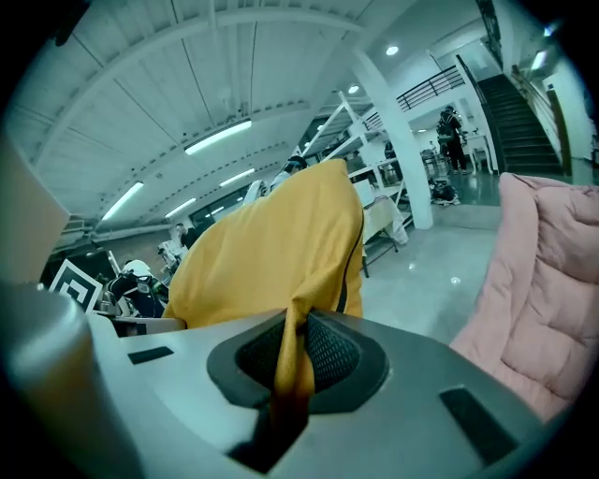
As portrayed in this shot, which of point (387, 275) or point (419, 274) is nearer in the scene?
point (419, 274)

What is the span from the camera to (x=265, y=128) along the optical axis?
9.215 feet

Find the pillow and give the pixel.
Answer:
[271, 253]

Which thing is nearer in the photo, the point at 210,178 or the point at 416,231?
the point at 416,231

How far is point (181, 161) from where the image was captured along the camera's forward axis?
92.36 inches

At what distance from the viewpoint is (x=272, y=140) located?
3.570 meters

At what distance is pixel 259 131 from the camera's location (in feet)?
9.275

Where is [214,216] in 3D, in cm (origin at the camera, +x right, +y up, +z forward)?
(-307.8, 85.0, 454.2)

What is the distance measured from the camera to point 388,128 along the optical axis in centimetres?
134.2

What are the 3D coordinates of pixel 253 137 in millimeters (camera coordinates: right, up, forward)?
(-1200, 2570, 2960)

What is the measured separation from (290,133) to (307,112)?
1017 mm

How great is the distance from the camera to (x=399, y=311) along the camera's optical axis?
0.888 meters

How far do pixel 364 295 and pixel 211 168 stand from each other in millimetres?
4611

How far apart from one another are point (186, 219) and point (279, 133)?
4298mm

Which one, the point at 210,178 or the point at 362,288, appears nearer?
the point at 362,288

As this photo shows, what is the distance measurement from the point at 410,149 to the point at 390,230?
1.084 metres

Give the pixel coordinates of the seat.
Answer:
(551, 281)

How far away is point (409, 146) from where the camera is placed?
1.308 m

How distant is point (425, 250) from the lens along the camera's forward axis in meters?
1.283
